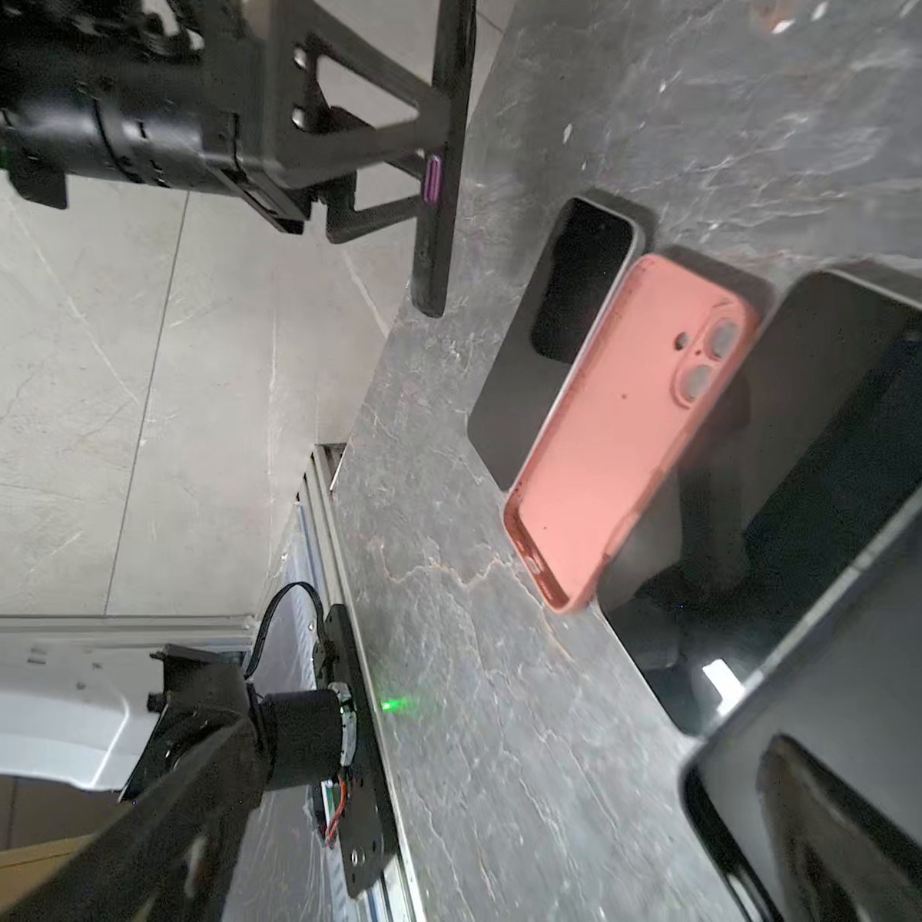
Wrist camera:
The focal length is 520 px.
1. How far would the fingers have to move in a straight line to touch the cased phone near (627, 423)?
Measured at the fingertips, my distance to the cased phone near (627, 423) is 16.4 cm.
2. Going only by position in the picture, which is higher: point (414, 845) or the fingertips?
The fingertips are higher in the picture.
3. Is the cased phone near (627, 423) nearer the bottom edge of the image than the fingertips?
No.
